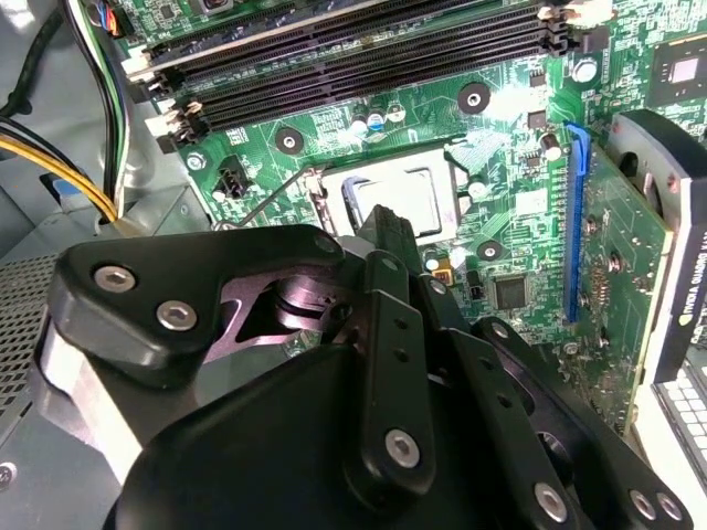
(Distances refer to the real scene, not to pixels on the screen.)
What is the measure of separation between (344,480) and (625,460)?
2.46 inches

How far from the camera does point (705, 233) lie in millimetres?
114

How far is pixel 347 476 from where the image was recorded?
0.063 m

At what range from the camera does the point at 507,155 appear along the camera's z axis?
0.179 metres

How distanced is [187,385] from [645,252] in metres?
0.127

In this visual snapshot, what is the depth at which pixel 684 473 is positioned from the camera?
0.199m

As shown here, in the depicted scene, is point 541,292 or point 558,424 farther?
point 541,292

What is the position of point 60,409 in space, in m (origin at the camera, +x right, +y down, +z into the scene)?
(-0.054, 0.027, 0.079)

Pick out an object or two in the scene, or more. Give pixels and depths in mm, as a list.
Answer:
- cpu [400,195]: 187 mm

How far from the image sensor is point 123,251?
78mm

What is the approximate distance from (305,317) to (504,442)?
0.188 ft

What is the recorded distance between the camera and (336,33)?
0.149 metres

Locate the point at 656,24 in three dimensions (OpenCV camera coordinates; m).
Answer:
(0.101, -0.079, 0.144)

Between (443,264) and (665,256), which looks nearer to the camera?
(665,256)

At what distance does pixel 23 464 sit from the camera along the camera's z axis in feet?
0.375

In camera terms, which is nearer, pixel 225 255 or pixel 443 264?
pixel 225 255

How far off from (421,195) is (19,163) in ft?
0.642

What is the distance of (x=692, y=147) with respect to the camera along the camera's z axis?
11.5 centimetres
